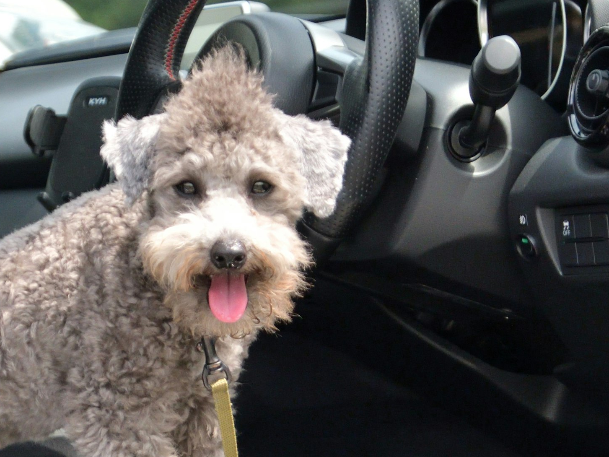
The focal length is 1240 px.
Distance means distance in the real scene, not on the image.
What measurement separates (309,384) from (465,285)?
86cm

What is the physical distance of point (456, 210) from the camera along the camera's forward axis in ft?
7.34

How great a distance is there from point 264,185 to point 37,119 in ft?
3.39

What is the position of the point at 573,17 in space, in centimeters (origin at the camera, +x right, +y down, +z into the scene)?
(51, -40, 238)

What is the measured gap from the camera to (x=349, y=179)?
2071mm

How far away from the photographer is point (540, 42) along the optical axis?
8.28 feet

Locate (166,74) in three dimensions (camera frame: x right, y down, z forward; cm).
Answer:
(-27, -30, 243)

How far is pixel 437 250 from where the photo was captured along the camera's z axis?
2.27 meters

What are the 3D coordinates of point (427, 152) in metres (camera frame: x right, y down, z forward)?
(0.22, -0.13, 2.21)

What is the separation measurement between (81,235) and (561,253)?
856mm

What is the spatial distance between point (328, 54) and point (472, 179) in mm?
363

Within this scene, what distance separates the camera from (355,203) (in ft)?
6.93

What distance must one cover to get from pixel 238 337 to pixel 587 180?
2.12ft

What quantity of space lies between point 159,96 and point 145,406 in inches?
24.4

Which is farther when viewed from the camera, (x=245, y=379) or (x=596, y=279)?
(x=245, y=379)

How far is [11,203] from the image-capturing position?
3123 mm

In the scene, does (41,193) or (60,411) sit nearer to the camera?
(60,411)

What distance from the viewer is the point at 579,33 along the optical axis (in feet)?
7.78

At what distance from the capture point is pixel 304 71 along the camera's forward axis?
230cm

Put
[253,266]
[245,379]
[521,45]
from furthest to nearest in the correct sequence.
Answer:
[245,379]
[521,45]
[253,266]

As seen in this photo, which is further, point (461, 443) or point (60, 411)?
point (461, 443)

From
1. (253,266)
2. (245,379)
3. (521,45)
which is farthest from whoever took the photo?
(245,379)

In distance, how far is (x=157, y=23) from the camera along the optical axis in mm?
2417
